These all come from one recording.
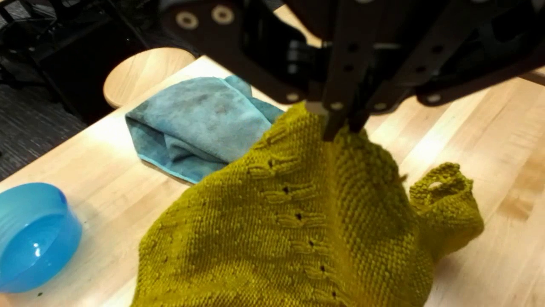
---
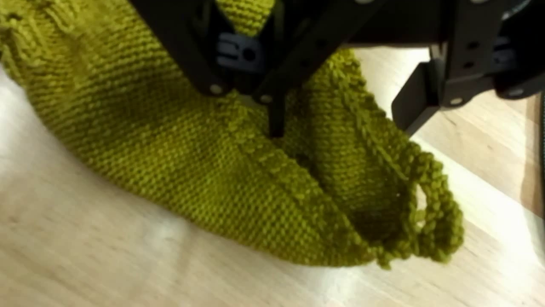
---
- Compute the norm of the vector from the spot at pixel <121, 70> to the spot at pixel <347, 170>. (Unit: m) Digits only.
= 0.113
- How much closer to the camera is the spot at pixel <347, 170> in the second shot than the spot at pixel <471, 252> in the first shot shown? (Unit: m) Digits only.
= 0.174
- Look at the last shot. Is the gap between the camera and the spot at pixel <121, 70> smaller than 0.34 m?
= Yes.
